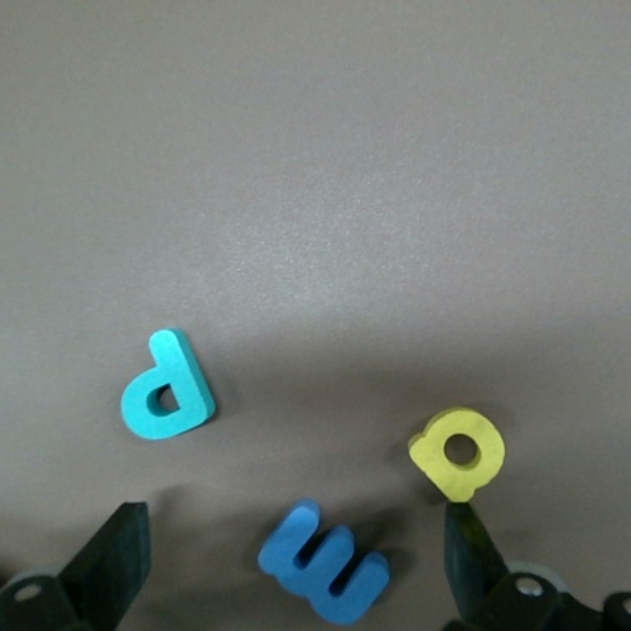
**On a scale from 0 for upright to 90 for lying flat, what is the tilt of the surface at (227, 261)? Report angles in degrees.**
90°

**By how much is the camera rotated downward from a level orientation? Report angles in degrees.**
86°

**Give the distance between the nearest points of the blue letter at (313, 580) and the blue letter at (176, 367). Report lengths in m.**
0.038 m

